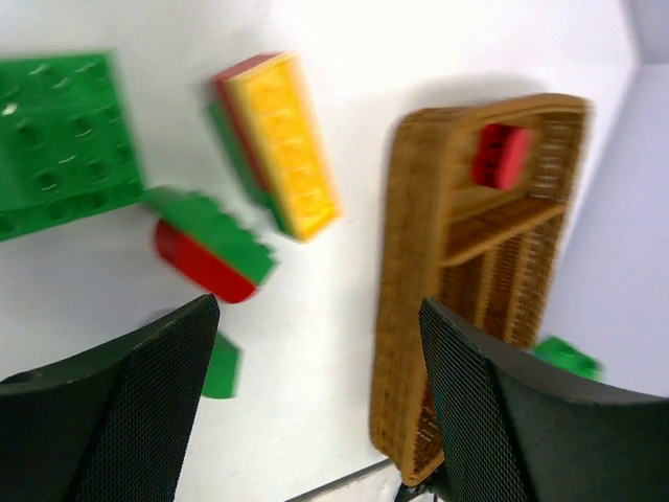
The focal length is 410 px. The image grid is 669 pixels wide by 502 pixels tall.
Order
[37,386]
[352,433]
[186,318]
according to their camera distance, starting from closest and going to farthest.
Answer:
[37,386] < [186,318] < [352,433]

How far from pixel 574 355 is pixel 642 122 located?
722 millimetres

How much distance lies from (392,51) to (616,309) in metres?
0.677

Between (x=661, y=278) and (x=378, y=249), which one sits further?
(x=661, y=278)

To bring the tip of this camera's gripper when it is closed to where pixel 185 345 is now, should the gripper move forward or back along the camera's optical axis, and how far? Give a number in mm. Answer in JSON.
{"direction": "back", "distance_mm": 30}

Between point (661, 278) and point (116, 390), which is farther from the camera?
point (661, 278)

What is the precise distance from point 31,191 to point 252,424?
9.80 inches

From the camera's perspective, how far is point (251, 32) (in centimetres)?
22.8

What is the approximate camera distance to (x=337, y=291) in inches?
13.74

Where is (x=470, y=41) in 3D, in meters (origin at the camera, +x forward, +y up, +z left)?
(0.367, 0.192, -0.125)

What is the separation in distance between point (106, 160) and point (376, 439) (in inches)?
16.10

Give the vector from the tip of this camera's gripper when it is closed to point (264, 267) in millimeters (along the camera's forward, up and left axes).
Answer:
(98, 9, 35)

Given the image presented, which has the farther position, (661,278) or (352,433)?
(661,278)

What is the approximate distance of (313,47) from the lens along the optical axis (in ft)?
0.846

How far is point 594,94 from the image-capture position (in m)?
0.620

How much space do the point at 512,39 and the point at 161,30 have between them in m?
0.361

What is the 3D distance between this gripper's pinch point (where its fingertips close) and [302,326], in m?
0.190

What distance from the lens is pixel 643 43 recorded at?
0.686 meters

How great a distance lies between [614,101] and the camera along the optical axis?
699 millimetres

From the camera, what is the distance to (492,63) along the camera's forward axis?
15.81 inches

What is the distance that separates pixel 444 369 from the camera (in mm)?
116

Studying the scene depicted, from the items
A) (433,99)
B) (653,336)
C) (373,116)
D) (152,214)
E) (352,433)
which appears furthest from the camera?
(653,336)

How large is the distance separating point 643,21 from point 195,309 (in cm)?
82.6

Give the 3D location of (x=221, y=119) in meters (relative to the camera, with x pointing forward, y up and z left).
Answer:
(0.214, 0.070, 0.059)

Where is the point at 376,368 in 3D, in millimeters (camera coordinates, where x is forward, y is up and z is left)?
(419, -118, -45)

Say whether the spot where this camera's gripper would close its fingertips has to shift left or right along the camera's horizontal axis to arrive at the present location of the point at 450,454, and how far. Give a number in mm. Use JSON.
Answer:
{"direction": "right", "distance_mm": 38}

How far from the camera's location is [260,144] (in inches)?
7.89
